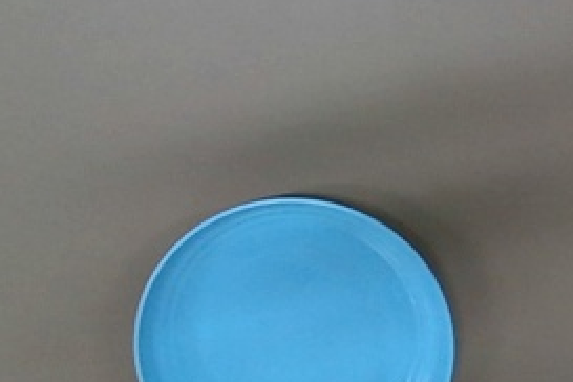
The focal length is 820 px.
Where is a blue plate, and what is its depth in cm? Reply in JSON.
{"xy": [294, 338], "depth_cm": 52.1}
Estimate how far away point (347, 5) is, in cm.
48.7
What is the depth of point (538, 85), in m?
0.496
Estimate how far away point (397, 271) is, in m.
0.508
